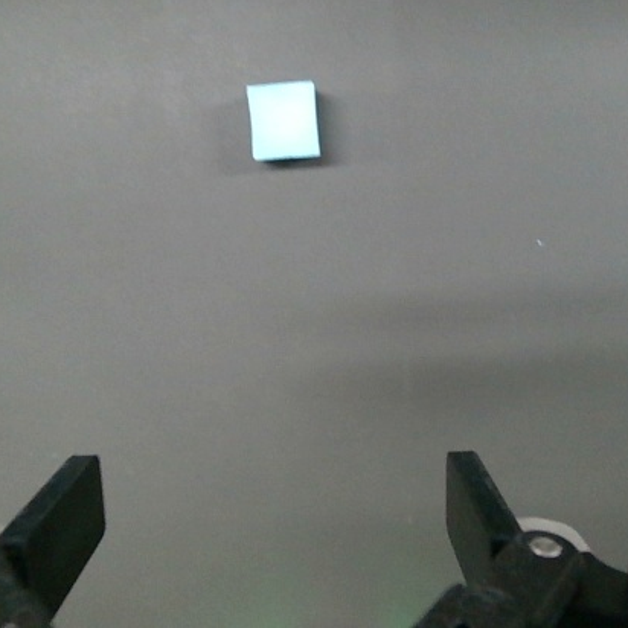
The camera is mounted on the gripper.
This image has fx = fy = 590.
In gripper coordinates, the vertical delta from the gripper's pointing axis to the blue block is 0.172 metres up.
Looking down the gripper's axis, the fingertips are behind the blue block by 0.361 metres.
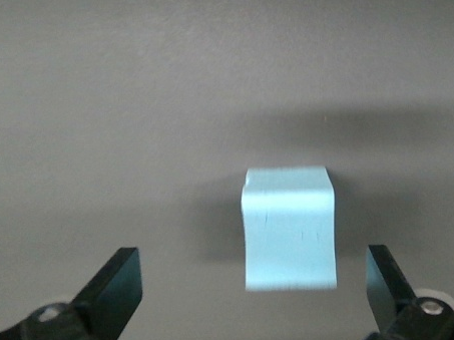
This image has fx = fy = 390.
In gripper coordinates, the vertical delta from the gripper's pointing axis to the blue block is 0.010 metres up.
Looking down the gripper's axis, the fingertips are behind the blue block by 0.066 metres.
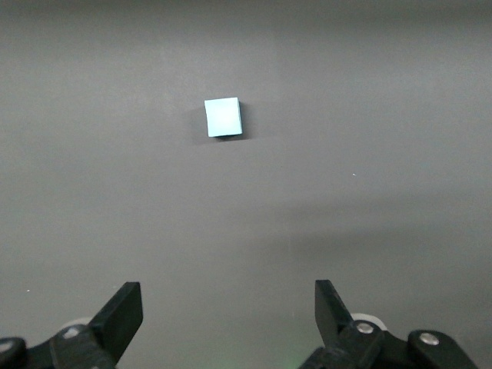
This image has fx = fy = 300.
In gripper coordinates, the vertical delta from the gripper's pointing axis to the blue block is 0.163 metres up.
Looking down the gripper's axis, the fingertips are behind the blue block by 0.367 metres.
